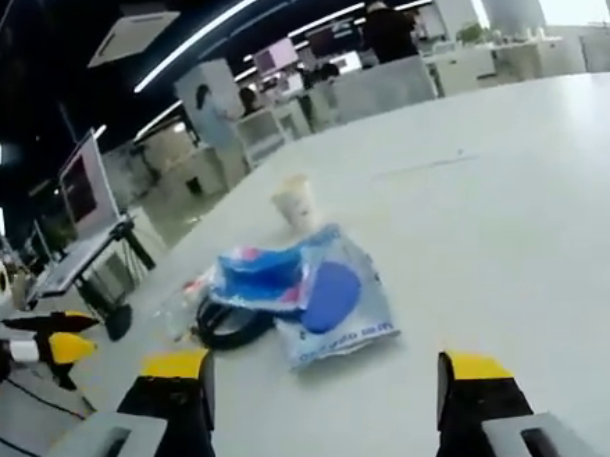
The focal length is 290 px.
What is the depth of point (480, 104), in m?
0.72
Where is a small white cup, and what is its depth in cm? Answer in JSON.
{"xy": [295, 203], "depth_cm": 45.6}
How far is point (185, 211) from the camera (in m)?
4.40
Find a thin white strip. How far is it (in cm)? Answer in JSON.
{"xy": [178, 52], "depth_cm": 389.9}
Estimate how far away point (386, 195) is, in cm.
48.7
